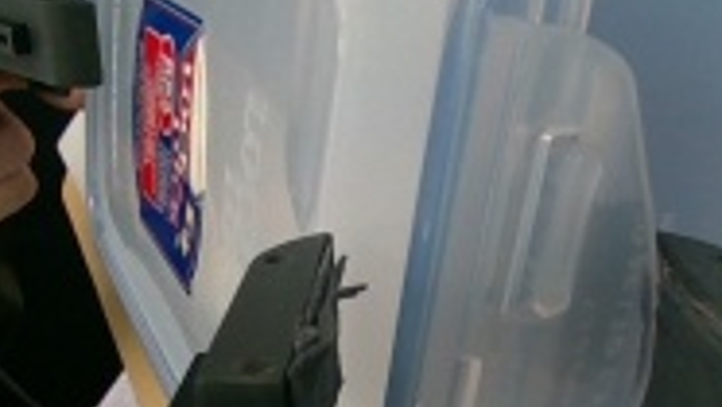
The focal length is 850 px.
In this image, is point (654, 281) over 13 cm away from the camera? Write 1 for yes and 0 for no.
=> 0
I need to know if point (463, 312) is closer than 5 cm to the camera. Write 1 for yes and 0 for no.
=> 0
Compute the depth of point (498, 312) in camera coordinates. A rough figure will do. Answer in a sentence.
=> Point (498, 312) sits about 9 cm away.
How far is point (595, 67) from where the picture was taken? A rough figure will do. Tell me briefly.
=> Looks like 8 cm.
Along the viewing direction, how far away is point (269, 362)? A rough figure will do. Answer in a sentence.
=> The camera is 7 cm from point (269, 362).
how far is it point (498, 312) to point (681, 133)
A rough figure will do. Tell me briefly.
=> approx 3 cm
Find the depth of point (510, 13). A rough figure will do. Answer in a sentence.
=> I'd estimate 8 cm.
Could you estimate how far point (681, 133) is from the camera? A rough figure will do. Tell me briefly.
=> Depth: 10 cm.
